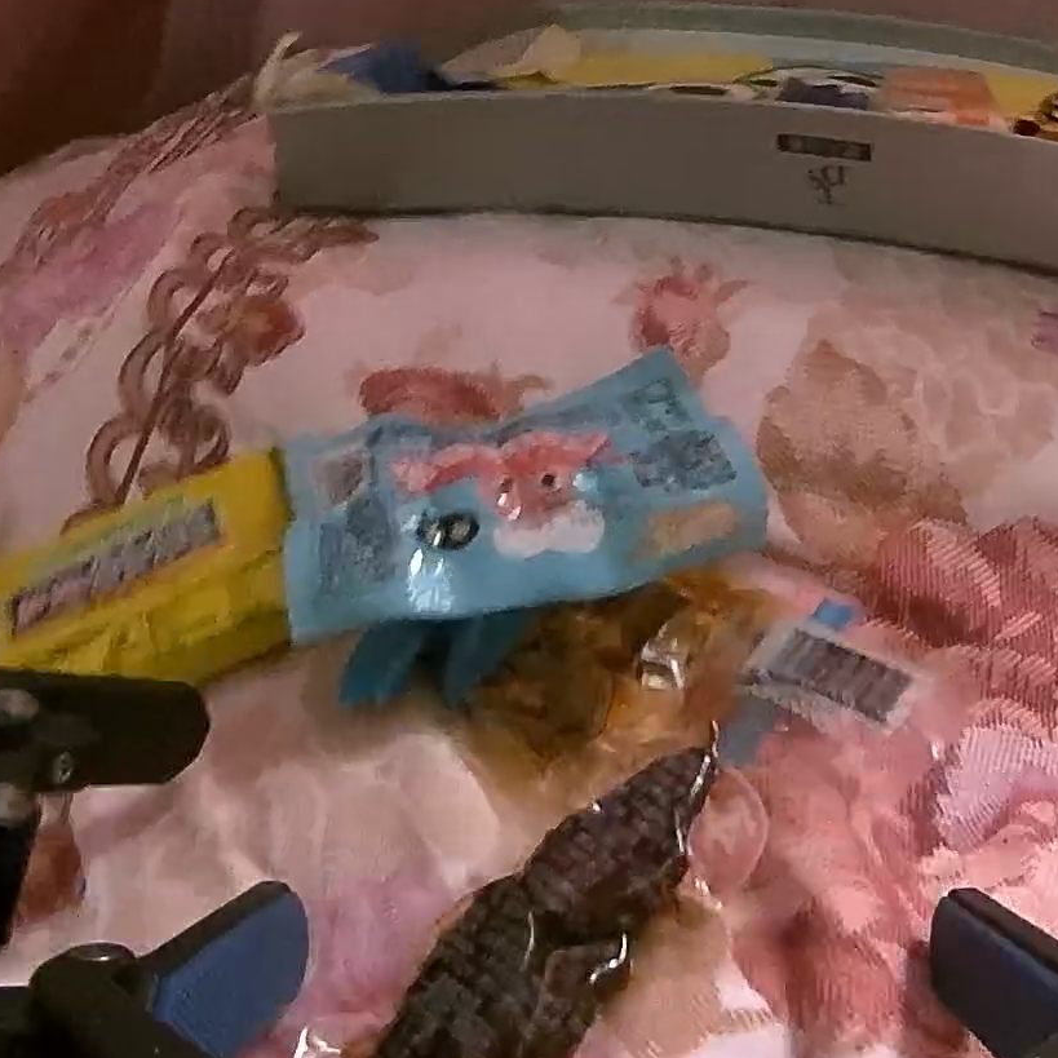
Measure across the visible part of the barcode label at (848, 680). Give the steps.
Actual span ≈ 3.0 cm
Edges: (757, 652), (907, 698)
Span in pixels = sqrt((907 - 757)^2 + (698 - 652)^2) = 157 px
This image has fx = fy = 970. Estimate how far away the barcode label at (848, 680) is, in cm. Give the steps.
Depth = focal length * actual span / span in pixels = 970 * 3.0 / 157 = 18.5 cm
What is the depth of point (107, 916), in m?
0.14
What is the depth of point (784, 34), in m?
0.39
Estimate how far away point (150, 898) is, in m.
0.15
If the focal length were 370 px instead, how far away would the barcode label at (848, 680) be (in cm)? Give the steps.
Depth = focal length * actual span / span in pixels = 370 * 3.0 / 157 = 7.1 cm
